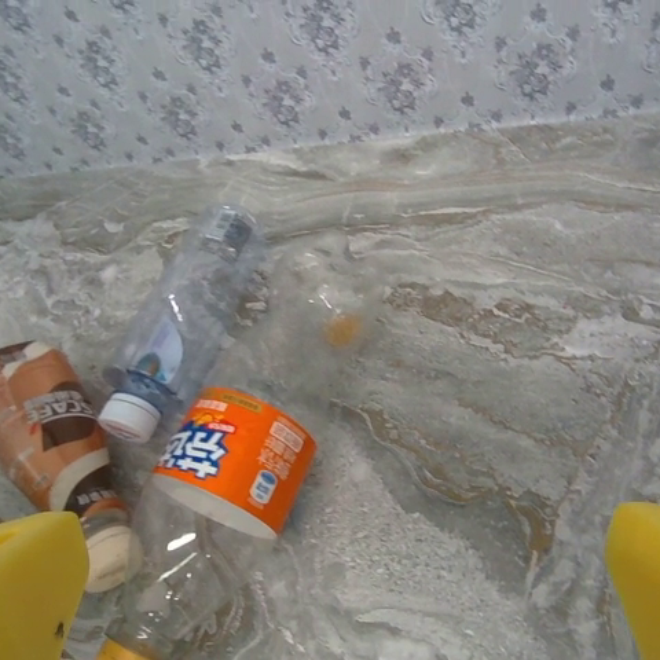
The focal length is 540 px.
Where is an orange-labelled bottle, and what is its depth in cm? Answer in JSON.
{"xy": [231, 461], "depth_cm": 24.3}
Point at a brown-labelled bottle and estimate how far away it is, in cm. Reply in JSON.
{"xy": [43, 420], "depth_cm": 30.3}
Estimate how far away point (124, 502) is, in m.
0.32
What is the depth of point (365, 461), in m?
0.30
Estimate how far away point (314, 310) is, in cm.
38.3
